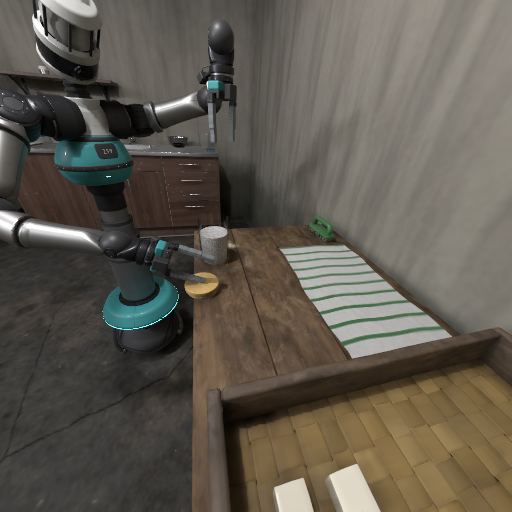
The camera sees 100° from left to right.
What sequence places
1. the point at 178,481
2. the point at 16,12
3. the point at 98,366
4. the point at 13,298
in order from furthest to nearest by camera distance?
the point at 16,12 → the point at 13,298 → the point at 98,366 → the point at 178,481

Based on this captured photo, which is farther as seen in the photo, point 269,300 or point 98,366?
point 98,366

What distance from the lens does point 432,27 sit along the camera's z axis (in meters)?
0.573

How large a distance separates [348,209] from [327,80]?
0.656 m

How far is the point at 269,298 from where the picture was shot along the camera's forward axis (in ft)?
2.051

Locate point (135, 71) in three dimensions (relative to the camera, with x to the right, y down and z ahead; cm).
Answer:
(-117.0, -179.1, 205.4)

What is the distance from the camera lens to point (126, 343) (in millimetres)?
1092

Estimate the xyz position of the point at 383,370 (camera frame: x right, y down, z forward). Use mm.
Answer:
(231, 207, 383)

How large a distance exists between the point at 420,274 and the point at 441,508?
1.767 ft

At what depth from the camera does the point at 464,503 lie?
0.948 feet

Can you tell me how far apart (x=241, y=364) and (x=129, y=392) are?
99.0 centimetres

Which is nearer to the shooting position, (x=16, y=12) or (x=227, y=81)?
(x=227, y=81)

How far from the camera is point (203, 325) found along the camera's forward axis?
0.531m

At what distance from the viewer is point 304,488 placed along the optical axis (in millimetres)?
275

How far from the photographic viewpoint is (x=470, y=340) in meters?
0.418

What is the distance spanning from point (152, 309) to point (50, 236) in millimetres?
642

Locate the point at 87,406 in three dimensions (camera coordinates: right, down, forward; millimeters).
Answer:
(-809, 722, 1016)

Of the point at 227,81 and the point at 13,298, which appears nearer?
the point at 227,81

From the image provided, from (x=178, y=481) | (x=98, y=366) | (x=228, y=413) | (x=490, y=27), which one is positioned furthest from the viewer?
(x=98, y=366)

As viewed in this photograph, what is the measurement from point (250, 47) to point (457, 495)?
3.101m

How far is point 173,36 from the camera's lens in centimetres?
198.8

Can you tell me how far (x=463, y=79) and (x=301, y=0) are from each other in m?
1.267

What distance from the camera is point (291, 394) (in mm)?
348
